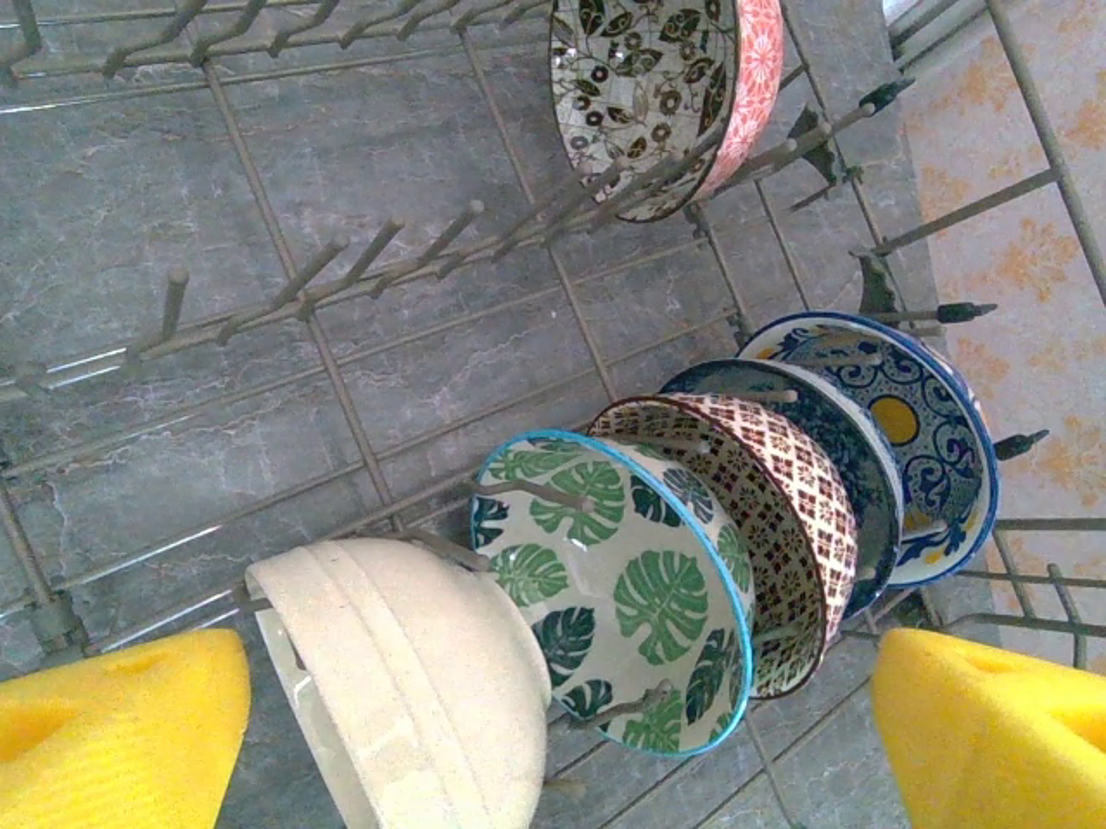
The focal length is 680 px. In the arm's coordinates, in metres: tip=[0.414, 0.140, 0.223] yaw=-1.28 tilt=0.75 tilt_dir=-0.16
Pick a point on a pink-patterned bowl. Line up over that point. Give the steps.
Pink-patterned bowl: at (659, 78)
Going straight down, the gripper lands at: (433, 612)
Error right in the picture ~ 0.105 m
Error up in the picture ~ 0.224 m
Picture right, in the arm's axes = (cos(yaw), sin(yaw)) = (cos(-1.28), sin(-1.28)) = (0.287, -0.958)
Picture up, in the arm's axes = (-sin(yaw), cos(yaw)) = (0.958, 0.287)
Move = error right * picture right + error up * picture up = 0.105 * (0.287, -0.958) + 0.224 * (0.958, 0.287) = (0.245, -0.036) m
Target = tip + move = (0.414, 0.140) + (0.245, -0.036) = (0.659, 0.104) m
Distance to move = sqrt(0.245**2 + (-0.036)**2) = 0.248 m
Already lined up (within 0.02 m)? 0.248 >= 0.02, so no
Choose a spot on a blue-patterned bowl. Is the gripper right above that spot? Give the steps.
Blue-patterned bowl: at (916, 396)
Going straight down, the gripper lands at: (433, 612)
Error right in the picture ~ 0.211 m
Error up in the picture ~ 0.080 m
Picture right, in the arm's axes = (cos(yaw), sin(yaw)) = (cos(-1.28), sin(-1.28)) = (0.287, -0.958)
Picture up, in the arm's axes = (-sin(yaw), cos(yaw)) = (0.958, 0.287)
Move = error right * picture right + error up * picture up = 0.211 * (0.287, -0.958) + 0.080 * (0.958, 0.287) = (0.137, -0.179) m
Target = tip + move = (0.414, 0.140) + (0.137, -0.179) = (0.551, -0.039) m
Distance to move = sqrt(0.137**2 + (-0.179)**2) = 0.225 m
Lined up (within 0.02 m)? 0.225 >= 0.02, so no
